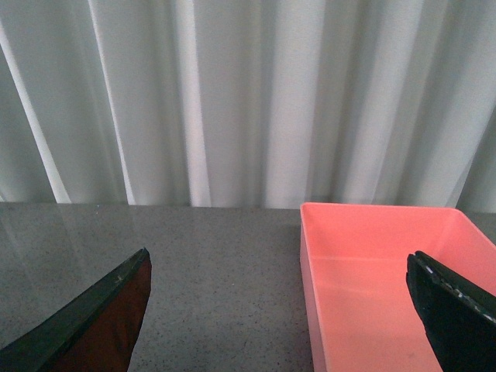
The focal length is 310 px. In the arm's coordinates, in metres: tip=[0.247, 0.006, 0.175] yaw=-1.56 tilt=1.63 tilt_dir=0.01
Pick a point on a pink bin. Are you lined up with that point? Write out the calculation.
Pink bin: pixel (366, 327)
Going straight down, the gripper lands: below the image
Gap right in the image ≈ 0.144 m
Gap up in the image ≈ 0.206 m
Image right, in the arm's axes = (cos(yaw), sin(yaw)) = (cos(-1.56), sin(-1.56)) = (0.011, -1.000)
Image up, in the arm's axes = (-sin(yaw), cos(yaw)) = (1.000, 0.011)
Move = gap right · image right + gap up · image up = 0.144 · (0.011, -1.000) + 0.206 · (1.000, 0.011) = (0.208, -0.142) m
Goal = tip + move = (0.247, 0.006) + (0.208, -0.142) = (0.455, -0.136) m
Length of the move = √(0.208² + (-0.142)²) = 0.252 m
Lined up (within 0.02 m)? 0.252 ≥ 0.02, so no
